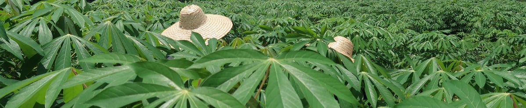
**Question:** I'm trying to figure out if the large straw hat at [198, 24] or the spot at [256, 72] is closer to the camera. Which?
**Answer:** The spot at [256, 72]

**Question:** Tell me the distance between the camera and the spot at [275, 70].
**Answer:** 25.1 in

**Question:** Give the depth of the spot at [167, 92] relative to the camera.
**Answer:** 23.3 in

**Question:** How far away from the viewer does the spot at [215, 81] sit?
**Answer:** 24.4 in

**Question:** The large straw hat at [198, 24] and the spot at [275, 70]: distance?
**Answer:** 83.7 in

